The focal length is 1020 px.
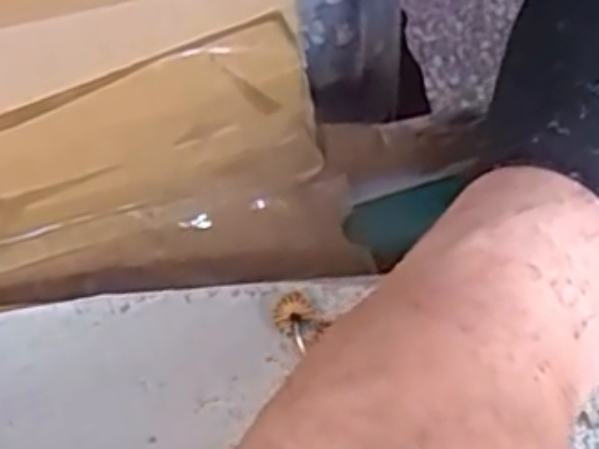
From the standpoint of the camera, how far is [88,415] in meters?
0.32

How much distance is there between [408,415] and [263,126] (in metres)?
0.16

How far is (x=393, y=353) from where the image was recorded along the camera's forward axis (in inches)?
7.33

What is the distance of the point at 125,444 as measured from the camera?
317 millimetres

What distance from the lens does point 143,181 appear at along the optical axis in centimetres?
32.5

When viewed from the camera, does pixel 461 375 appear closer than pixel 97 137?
Yes

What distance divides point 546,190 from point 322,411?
0.07m

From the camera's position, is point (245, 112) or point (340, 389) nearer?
point (340, 389)

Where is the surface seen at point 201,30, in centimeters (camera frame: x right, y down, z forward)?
(-2.7, -5.3, 27.9)

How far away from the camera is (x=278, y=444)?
0.18 meters

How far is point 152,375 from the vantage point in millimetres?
324

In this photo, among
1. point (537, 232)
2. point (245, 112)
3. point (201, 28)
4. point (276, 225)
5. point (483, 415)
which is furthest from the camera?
point (276, 225)

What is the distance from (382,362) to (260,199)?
16.5 centimetres

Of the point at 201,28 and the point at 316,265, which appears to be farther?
the point at 316,265

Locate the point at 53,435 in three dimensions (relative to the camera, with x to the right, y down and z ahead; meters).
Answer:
(-0.077, 0.066, 0.319)

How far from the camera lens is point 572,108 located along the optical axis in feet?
0.78

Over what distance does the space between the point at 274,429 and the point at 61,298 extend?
16.6 centimetres

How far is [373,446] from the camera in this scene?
17.0 cm

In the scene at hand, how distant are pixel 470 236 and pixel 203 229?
0.15m

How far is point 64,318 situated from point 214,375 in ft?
0.17

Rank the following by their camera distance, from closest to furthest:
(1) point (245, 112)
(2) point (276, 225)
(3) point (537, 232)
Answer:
(3) point (537, 232), (1) point (245, 112), (2) point (276, 225)

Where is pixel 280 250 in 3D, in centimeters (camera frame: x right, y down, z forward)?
(-0.6, 0.9, 34.0)

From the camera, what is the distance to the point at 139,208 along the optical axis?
1.116 ft
